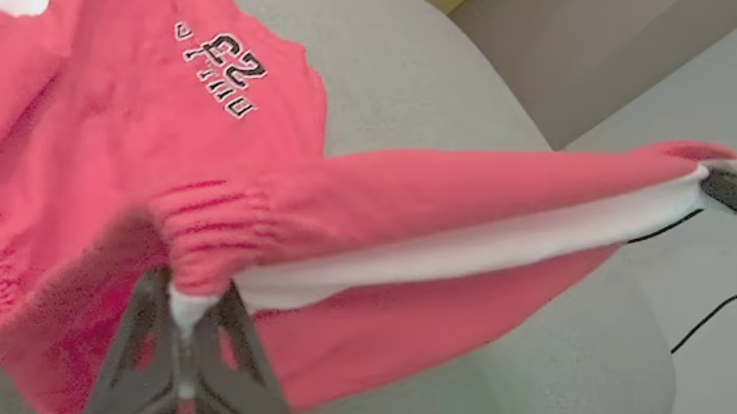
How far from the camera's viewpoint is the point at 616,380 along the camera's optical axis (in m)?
0.54

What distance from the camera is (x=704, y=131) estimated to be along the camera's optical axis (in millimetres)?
1086

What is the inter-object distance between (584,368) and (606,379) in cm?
3.0

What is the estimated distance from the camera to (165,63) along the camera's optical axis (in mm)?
308

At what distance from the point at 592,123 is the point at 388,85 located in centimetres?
70.8

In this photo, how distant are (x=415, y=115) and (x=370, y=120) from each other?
0.07 metres

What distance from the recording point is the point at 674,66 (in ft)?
3.55

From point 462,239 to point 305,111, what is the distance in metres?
0.22

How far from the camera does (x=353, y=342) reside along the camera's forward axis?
160mm

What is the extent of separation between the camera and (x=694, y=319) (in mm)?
1063

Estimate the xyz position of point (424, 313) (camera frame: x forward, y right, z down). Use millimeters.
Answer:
(171, 13, 27)

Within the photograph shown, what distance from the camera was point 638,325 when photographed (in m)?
0.62

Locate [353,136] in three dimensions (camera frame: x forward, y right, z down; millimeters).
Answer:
(423, -11, -44)

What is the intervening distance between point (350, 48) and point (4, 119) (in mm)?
338

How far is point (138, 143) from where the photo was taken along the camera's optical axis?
265 millimetres

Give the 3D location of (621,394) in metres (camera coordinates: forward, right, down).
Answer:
(0.532, 0.181, 0.140)

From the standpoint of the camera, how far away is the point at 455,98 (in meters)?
0.60
